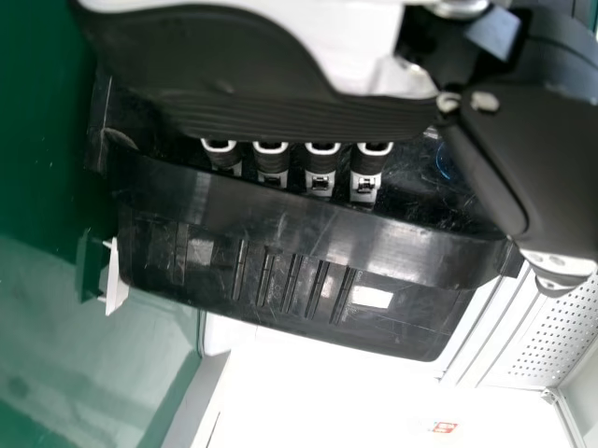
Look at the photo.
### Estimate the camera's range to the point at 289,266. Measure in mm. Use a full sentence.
Measured from the camera, the point at 289,266 is 226mm away.

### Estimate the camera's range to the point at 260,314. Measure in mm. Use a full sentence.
Measured from the camera, the point at 260,314 is 242mm away.

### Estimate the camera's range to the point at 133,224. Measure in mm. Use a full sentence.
Measured from the camera, the point at 133,224 is 228mm away.

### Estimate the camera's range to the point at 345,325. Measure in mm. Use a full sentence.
Measured from the camera, the point at 345,325 is 238mm away.

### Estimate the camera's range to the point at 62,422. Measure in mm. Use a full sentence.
Measured from the camera, the point at 62,422 is 229mm away.

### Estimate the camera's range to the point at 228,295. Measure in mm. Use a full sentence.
Measured from the camera, the point at 228,295 is 240mm away.

